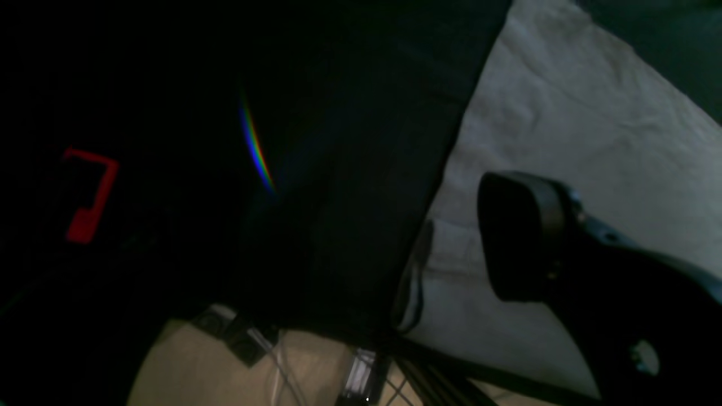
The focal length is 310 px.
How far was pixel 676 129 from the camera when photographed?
320mm

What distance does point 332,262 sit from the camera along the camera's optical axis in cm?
23.2

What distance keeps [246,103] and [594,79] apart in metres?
0.326

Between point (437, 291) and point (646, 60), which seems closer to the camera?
point (437, 291)

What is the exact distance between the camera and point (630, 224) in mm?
288

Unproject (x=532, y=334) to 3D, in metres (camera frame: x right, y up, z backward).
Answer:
(0.137, -0.107, -0.253)

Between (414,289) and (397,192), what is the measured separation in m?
0.077

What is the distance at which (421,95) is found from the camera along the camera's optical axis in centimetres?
25.9

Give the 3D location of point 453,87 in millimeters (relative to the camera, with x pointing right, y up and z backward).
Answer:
(75, 103, -265)

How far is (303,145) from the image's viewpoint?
23.8 cm

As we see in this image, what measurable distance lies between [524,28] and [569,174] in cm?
14.4

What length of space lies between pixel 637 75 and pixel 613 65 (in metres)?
0.032

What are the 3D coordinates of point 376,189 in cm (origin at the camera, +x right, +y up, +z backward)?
(0.7, 1.4, -24.4)

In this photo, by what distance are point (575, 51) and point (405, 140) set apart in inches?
8.01

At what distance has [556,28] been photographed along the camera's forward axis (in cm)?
29.5

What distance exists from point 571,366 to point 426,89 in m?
0.266

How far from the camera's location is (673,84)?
331 mm

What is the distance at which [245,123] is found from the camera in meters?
0.232

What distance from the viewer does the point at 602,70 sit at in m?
0.304
